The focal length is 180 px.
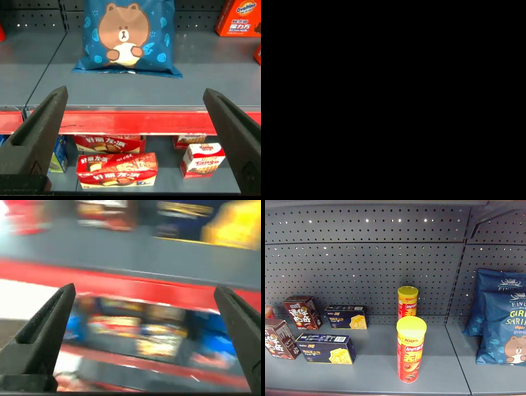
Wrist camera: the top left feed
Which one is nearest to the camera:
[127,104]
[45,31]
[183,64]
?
[127,104]

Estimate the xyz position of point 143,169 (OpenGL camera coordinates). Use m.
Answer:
(0.035, -0.189, -0.474)

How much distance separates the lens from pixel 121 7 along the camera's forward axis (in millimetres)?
257

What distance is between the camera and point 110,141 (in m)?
0.554

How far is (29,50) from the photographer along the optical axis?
0.391m

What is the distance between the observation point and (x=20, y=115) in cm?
27.4

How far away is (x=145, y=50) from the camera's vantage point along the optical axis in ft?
0.912

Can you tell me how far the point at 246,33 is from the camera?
0.435 meters

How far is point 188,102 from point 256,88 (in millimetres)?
128

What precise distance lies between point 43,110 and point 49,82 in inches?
9.46

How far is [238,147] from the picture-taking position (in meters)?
0.087

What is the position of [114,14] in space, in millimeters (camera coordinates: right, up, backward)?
(-23, 122, -260)

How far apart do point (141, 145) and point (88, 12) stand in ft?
1.392

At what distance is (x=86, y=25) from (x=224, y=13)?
325 mm

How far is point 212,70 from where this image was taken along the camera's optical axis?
1.104 ft

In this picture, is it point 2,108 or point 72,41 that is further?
point 72,41

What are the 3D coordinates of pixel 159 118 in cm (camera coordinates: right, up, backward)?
(4.3, -3.0, -26.9)

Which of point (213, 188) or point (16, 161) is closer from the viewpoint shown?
point (16, 161)

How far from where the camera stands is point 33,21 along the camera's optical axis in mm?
446

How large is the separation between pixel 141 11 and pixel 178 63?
133mm

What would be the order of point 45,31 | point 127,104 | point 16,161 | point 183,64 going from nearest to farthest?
1. point 16,161
2. point 127,104
3. point 183,64
4. point 45,31

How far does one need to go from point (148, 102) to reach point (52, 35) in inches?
12.81
